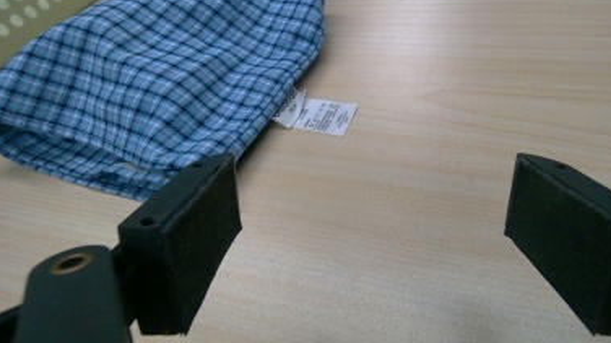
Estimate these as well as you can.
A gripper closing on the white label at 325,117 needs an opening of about 1.2in.
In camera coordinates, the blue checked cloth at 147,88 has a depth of 7.1in.
